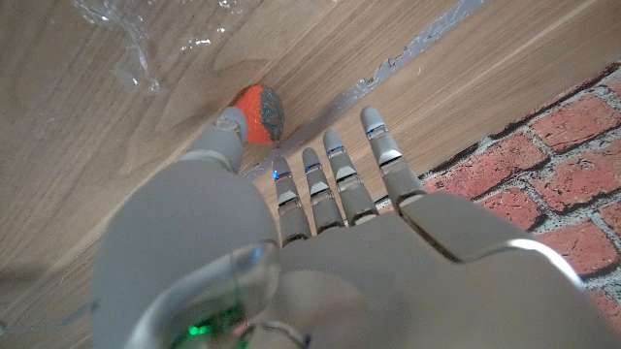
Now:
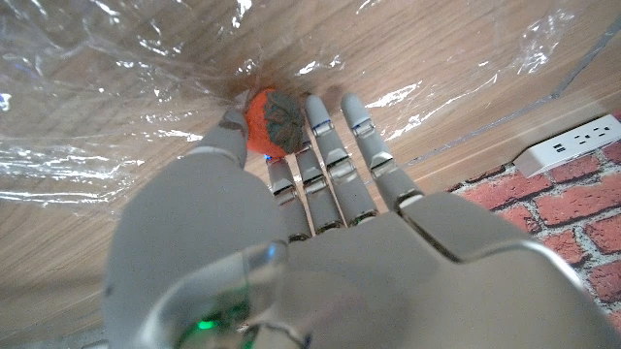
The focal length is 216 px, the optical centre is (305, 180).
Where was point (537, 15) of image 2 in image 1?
out of view
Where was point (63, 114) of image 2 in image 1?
out of view
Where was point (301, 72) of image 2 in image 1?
out of view
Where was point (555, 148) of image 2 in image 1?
out of view
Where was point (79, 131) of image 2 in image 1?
out of view
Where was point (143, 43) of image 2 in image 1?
out of view
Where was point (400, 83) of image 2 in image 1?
out of view
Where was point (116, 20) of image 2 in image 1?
out of view
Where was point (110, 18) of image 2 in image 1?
out of view
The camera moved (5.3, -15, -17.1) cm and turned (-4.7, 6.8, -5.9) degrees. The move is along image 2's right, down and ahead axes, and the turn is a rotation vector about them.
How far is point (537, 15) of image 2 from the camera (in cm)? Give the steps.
Same point in image 1: out of view, so can't triangulate
Estimated depth ≈ 16.0 cm
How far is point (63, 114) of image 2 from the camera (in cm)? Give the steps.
Same point in image 1: out of view, so can't triangulate
Estimated depth ≈ 11.8 cm
